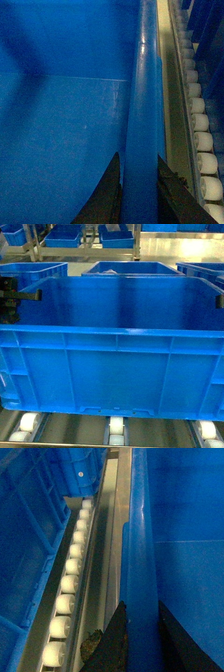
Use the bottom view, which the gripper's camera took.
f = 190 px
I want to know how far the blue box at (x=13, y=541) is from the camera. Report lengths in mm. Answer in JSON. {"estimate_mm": 245}
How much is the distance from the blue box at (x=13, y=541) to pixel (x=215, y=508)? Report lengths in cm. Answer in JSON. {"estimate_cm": 27.1}
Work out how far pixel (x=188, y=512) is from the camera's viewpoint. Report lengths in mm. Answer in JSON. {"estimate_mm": 263}
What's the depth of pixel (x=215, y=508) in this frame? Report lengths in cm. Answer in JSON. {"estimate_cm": 25.4}
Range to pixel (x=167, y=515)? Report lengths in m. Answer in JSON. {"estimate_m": 0.272}
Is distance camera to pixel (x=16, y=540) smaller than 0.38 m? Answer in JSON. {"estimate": true}
